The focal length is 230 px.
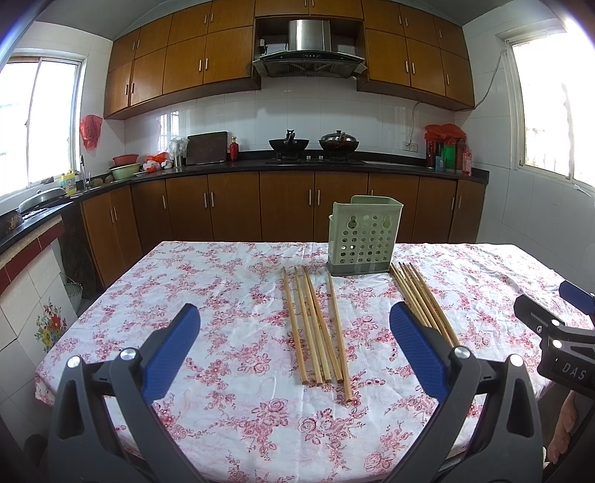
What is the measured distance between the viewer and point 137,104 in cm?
144.2

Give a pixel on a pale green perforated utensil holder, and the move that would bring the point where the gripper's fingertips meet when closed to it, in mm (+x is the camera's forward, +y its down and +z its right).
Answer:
[363,237], offset (282, -43, 126)

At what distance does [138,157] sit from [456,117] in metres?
3.446

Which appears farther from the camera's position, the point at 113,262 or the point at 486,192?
the point at 486,192

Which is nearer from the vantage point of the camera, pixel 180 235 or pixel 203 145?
pixel 180 235

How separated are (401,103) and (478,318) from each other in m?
2.210

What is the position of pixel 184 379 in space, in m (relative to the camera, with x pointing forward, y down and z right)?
(0.206, 0.159, -0.129)

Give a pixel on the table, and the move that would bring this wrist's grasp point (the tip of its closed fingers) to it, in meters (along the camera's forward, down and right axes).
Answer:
(208, 282), offset (0.276, 0.040, -0.165)

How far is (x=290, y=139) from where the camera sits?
1526 mm

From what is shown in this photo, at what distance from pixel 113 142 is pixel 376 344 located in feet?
9.201

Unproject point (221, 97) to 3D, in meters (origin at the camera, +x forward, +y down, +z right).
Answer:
(1.779, -1.390, -0.715)

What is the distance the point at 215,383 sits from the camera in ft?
0.690

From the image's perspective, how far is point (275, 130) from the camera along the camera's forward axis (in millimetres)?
1908

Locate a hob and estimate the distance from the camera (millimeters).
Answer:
(321,158), 1619 millimeters

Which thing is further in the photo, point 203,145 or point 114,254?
point 203,145

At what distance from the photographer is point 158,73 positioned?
1.327m

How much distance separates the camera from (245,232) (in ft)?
5.479

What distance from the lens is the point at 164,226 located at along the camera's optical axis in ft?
5.447

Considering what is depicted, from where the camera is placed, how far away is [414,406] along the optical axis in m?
0.173

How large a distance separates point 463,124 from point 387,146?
930mm
